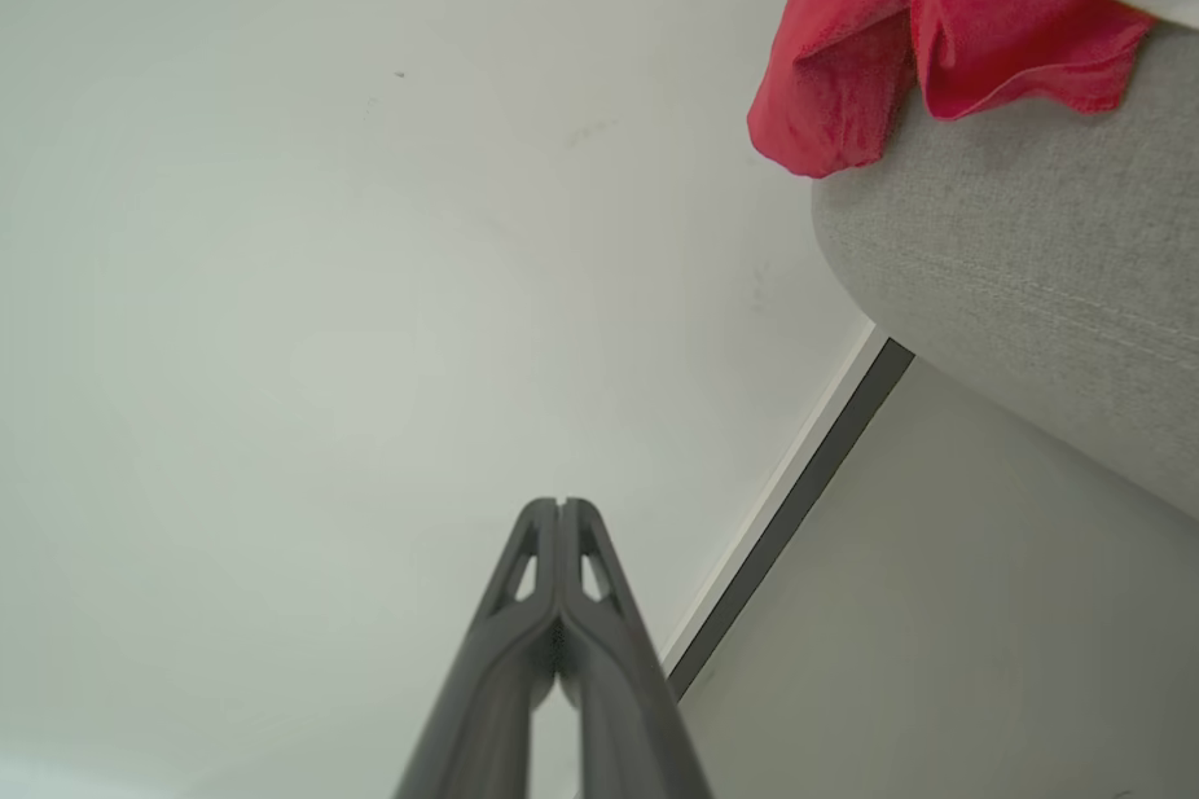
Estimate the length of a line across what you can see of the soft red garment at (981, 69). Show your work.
Physical size ≈ 13.1 cm
Edges: (768, 69), (1131, 69)
Size in the image = 1131 - 768 = 363 px
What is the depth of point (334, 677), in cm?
84.4
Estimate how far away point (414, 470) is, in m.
0.708
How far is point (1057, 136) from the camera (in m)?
0.198
